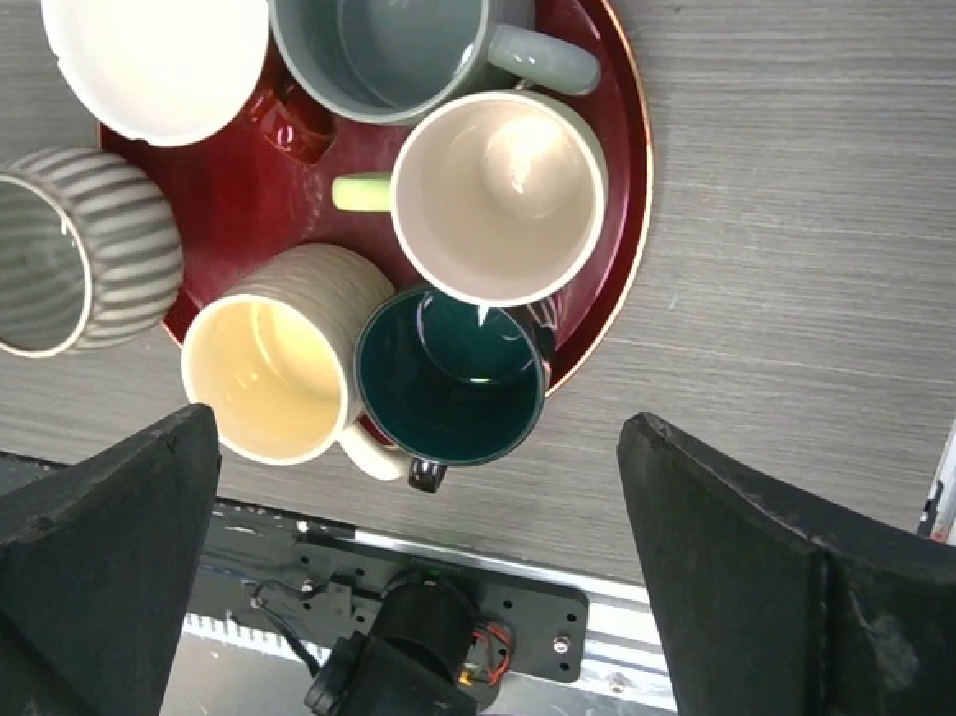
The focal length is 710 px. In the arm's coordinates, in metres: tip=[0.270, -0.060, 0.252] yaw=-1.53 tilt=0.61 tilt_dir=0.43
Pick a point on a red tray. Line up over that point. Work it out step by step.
Red tray: pixel (248, 197)
Where the gripper would land: (521, 264)
Gap right in the picture ≈ -0.170 m
Gap up in the picture ≈ 0.013 m
Picture right, in the arm's axes = (cos(yaw), sin(yaw)) = (cos(-1.53), sin(-1.53)) = (0.041, -0.999)
Picture up, in the arm's axes = (-sin(yaw), cos(yaw)) = (0.999, 0.041)
Move = gap right × picture right + gap up × picture up = -0.170 × (0.041, -0.999) + 0.013 × (0.999, 0.041) = (0.006, 0.170) m
New position = tip + move = (0.270, -0.060) + (0.006, 0.170) = (0.276, 0.110) m
Length of the move = √(0.006² + 0.170²) = 0.170 m
Already lined up (within 0.02 m)? 0.170 ≥ 0.02, so no
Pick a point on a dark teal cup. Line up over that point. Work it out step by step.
Dark teal cup: pixel (452, 358)
Where the gripper would land: (521, 264)
Gap right in the picture ≈ -0.045 m
Gap up in the picture ≈ -0.070 m
Picture right, in the arm's axes = (cos(yaw), sin(yaw)) = (cos(-1.53), sin(-1.53)) = (0.041, -0.999)
Picture up, in the arm's axes = (-sin(yaw), cos(yaw)) = (0.999, 0.041)
Move = gap right × picture right + gap up × picture up = -0.045 × (0.041, -0.999) + (-0.070) × (0.999, 0.041) = (-0.072, 0.042) m
New position = tip + move = (0.270, -0.060) + (-0.072, 0.042) = (0.198, -0.018) m
Length of the move = √((-0.072)² + 0.042²) = 0.083 m
Already lined up (within 0.02 m)? 0.083 ≥ 0.02, so no
